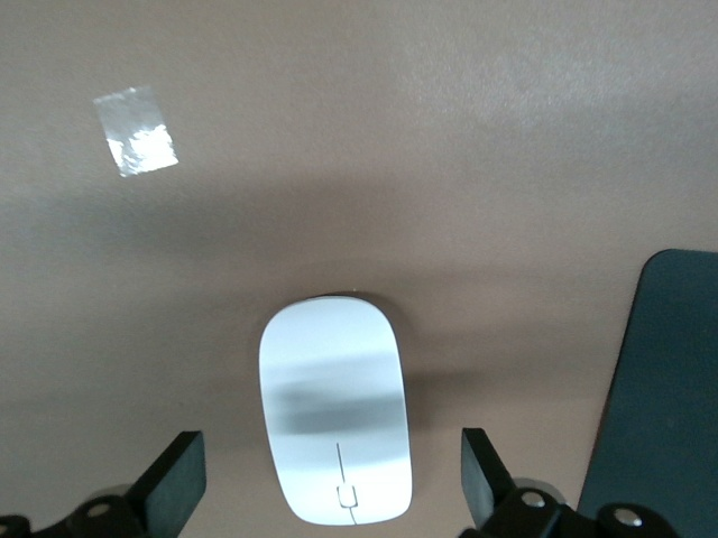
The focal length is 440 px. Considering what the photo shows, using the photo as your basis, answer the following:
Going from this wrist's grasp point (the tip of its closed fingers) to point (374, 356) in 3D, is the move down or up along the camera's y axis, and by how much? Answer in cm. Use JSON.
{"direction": "up", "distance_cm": 2.8}

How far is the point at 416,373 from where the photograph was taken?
0.194m

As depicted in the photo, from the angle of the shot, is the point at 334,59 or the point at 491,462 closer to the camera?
the point at 491,462

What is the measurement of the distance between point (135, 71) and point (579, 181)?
0.176 m

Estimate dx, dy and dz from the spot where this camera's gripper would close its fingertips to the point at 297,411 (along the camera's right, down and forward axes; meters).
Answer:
(-0.017, -0.005, 0.017)

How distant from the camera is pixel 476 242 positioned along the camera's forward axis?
177mm

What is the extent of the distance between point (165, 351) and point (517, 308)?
15.5 centimetres

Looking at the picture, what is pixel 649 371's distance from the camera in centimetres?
19.0

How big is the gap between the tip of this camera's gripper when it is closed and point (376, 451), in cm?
3.1

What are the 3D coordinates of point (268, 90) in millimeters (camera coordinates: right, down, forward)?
(-35, -69, 163)

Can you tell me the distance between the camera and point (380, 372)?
0.589 feet

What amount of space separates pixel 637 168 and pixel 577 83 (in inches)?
1.63

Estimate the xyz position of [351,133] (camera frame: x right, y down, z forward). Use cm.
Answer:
(-0.4, -5.4, 16.7)

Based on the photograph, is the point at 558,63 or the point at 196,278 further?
the point at 196,278

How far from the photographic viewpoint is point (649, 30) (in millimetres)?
156

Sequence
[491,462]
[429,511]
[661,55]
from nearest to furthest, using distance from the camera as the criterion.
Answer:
[491,462] < [661,55] < [429,511]

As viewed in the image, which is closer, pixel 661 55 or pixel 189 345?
pixel 661 55

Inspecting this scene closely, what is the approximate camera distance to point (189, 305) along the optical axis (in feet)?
0.612

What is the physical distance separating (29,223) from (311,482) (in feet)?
0.531

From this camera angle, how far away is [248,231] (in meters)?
0.178

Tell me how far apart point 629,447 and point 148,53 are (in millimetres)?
264

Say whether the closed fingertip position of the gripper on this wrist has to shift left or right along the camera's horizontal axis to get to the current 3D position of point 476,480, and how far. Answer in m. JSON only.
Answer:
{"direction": "right", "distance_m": 0.044}

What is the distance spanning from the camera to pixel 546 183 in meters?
0.171

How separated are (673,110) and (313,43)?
138 millimetres

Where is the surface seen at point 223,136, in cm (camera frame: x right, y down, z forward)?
(-5.4, -5.3, 16.8)

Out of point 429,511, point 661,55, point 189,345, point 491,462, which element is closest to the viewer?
point 491,462

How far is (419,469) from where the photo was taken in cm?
20.7
